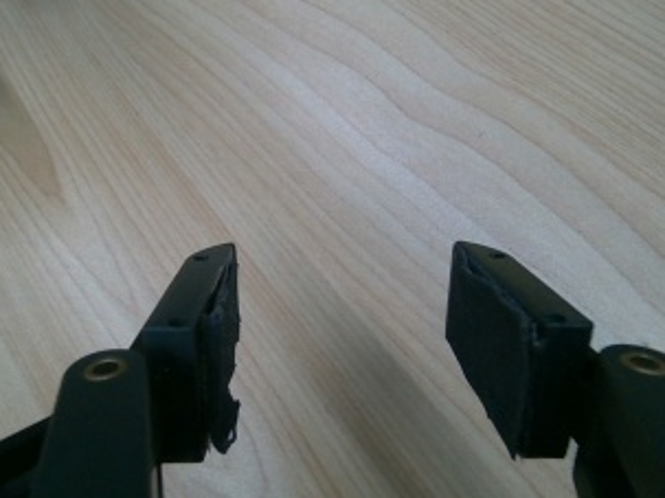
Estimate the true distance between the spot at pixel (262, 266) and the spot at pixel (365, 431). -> Around 56 mm.
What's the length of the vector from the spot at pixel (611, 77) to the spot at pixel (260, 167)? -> Around 118 mm.
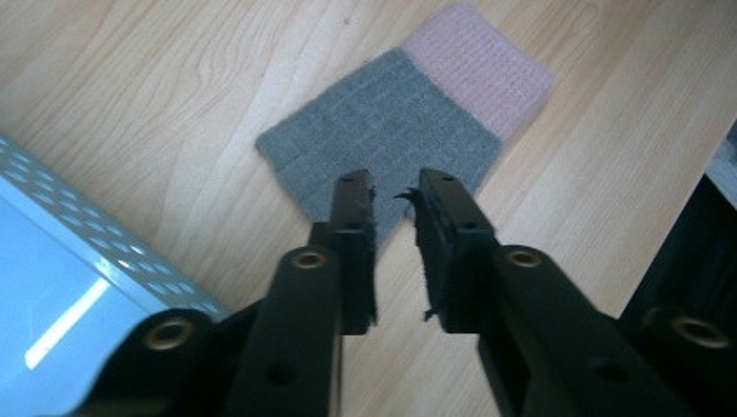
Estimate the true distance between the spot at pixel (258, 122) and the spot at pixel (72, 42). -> Around 120 mm.
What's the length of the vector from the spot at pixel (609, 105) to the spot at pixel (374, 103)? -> Around 150 mm.
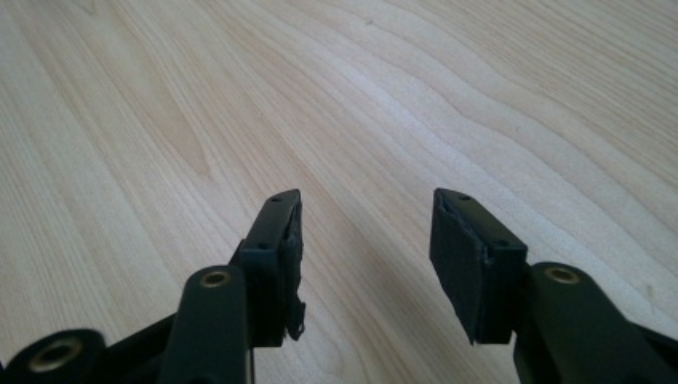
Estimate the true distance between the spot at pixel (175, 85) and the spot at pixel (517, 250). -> Around 184 mm.
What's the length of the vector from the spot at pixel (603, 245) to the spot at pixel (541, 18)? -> Around 110 mm.
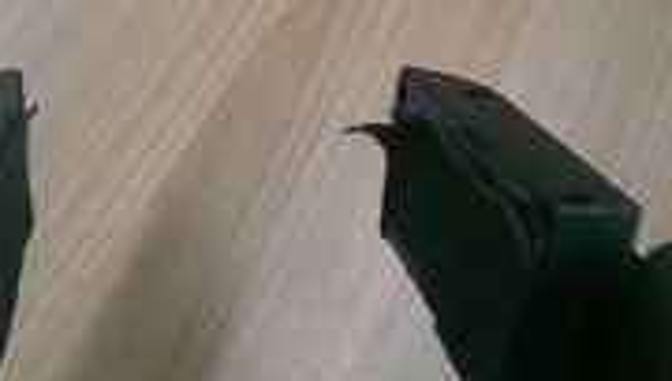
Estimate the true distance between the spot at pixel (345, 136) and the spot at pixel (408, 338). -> Around 39 mm.
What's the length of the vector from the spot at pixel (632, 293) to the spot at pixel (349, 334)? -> Around 71 mm.
